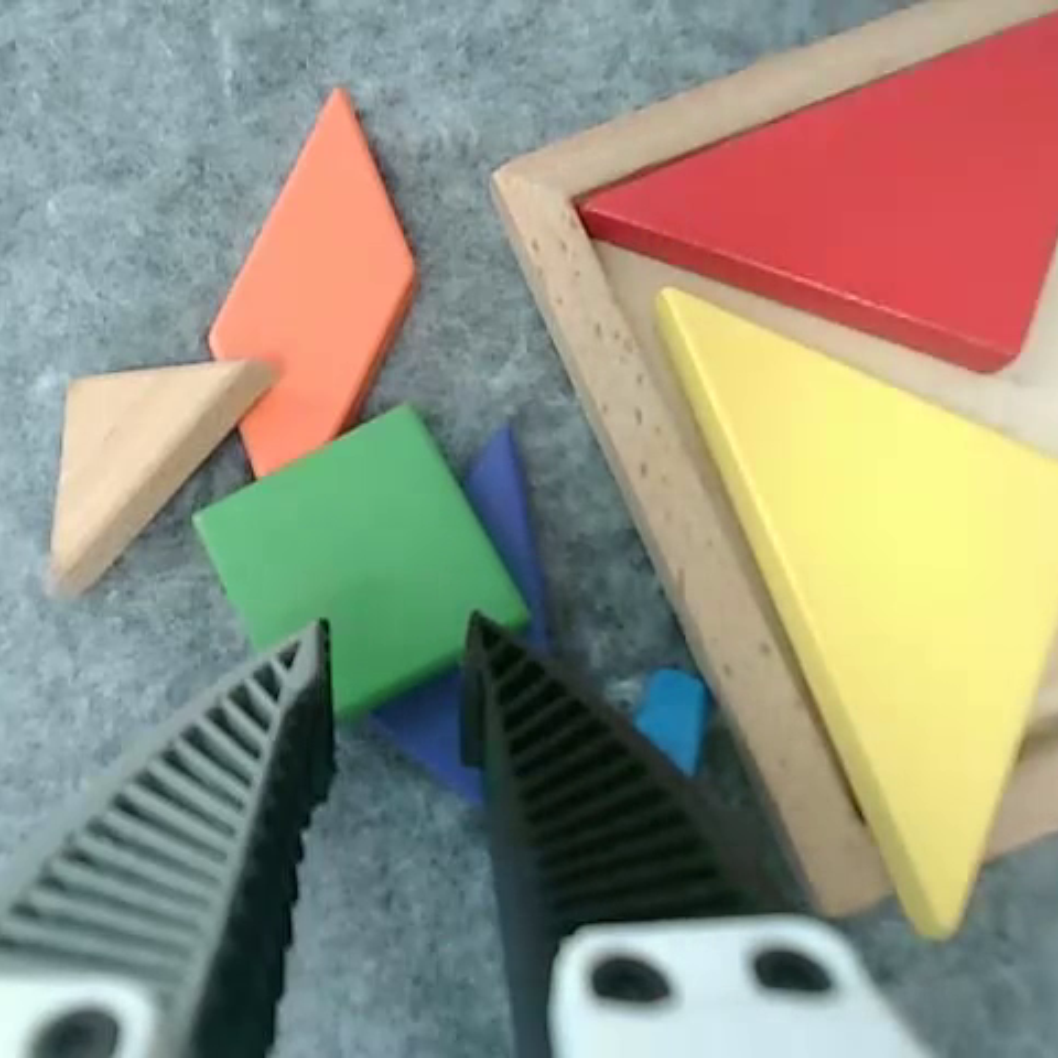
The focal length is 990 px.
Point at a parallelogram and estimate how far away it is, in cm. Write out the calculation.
Pixel: (318, 298)
Edge pixels: (245, 449), (383, 178)
Span in the image = √((383 − 245)² + (449 − 178)²) = 304 px
Real span ≈ 5.0 cm
Distance from the camera = focal length × real span / span in the image = 990 × 5.0 / 304 = 16.3 cm
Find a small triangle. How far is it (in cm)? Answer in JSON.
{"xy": [142, 452], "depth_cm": 15.3}
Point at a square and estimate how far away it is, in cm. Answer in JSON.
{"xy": [362, 554], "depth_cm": 13.7}
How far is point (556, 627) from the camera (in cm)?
15.1
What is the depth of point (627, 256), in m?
0.161
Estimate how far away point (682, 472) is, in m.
0.146
